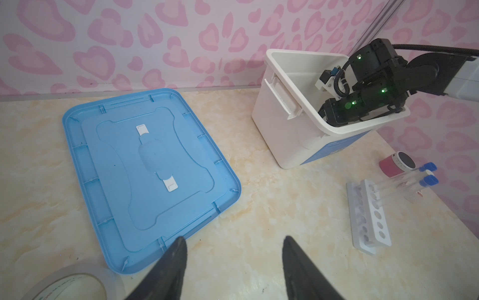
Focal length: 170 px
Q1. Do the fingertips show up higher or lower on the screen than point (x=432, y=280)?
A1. Higher.

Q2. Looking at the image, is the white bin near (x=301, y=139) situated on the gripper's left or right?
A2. right

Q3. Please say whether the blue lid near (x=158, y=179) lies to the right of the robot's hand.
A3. No.

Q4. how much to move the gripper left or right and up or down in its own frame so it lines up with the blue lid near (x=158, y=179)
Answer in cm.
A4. left: 14.1; down: 10.6

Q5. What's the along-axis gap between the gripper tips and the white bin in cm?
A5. 24.4

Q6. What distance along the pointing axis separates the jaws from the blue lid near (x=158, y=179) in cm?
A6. 20.6

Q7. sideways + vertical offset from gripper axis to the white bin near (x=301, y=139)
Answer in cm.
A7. right: 14.1; down: 4.4

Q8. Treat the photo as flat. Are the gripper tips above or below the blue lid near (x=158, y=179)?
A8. Below.

